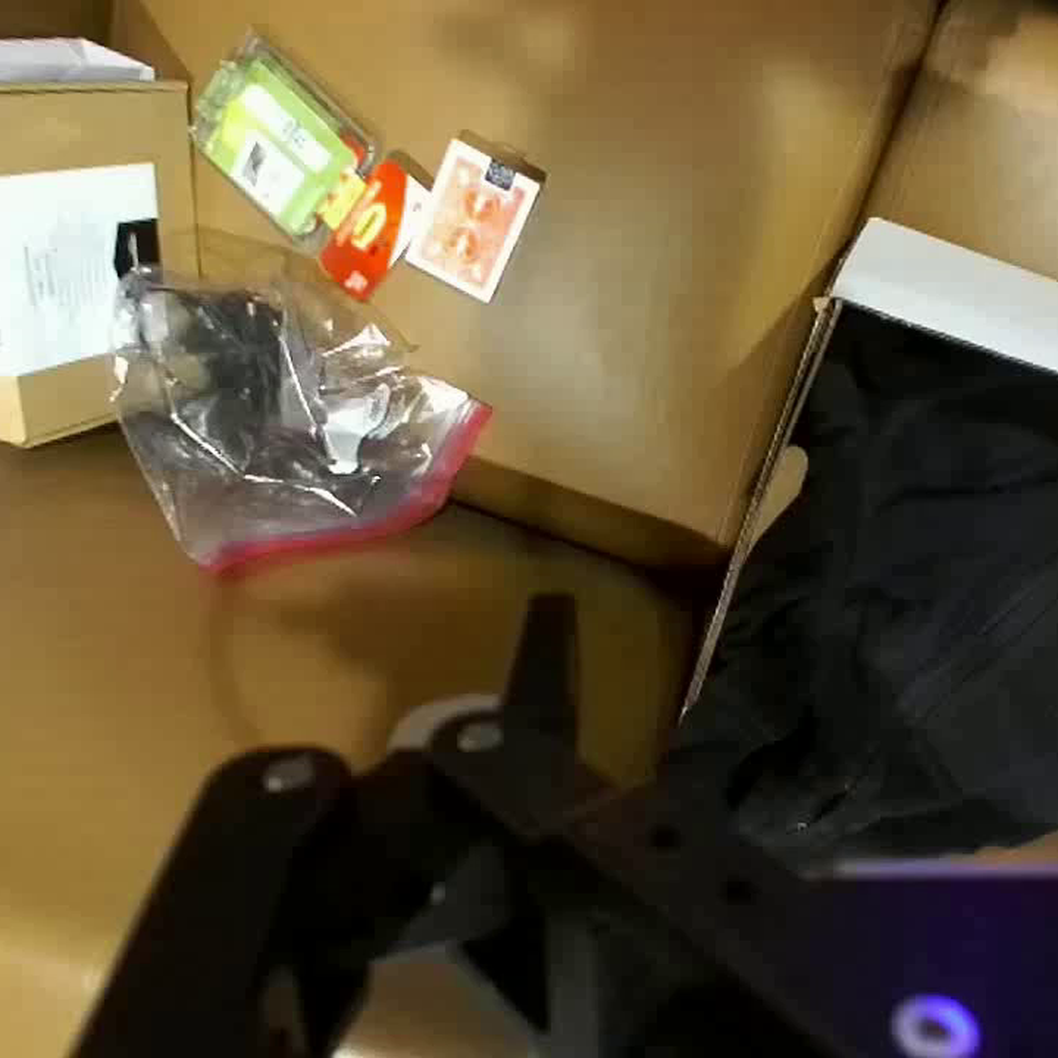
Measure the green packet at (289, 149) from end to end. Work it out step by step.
True span ~ 11.5 cm
Edge pixels: (211, 78), (334, 190)
Apparent span = sqrt((334 - 211)**2 + (190 - 78)**2) = 166 px
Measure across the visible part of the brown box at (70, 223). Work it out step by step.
True span ~ 24.2 cm
Edge pixels: (60, 82), (85, 428)
Apparent span = sqrt((85 - 60)**2 + (428 - 82)**2) = 347 px
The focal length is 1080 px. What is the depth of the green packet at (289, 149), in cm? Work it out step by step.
Distance from the camera = focal length * true span / apparent span = 1080 * 11.5 / 166 = 74.8 cm
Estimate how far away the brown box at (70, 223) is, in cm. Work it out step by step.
Distance from the camera = focal length * true span / apparent span = 1080 * 24.2 / 347 = 75.3 cm
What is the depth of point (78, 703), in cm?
61.6
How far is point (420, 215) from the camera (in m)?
0.784
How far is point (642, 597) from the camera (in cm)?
86.9
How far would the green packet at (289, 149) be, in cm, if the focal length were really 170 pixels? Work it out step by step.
Distance from the camera = focal length * true span / apparent span = 170 * 11.5 / 166 = 11.8 cm
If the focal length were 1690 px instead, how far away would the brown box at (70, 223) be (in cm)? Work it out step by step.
Distance from the camera = focal length * true span / apparent span = 1690 * 24.2 / 347 = 117.9 cm
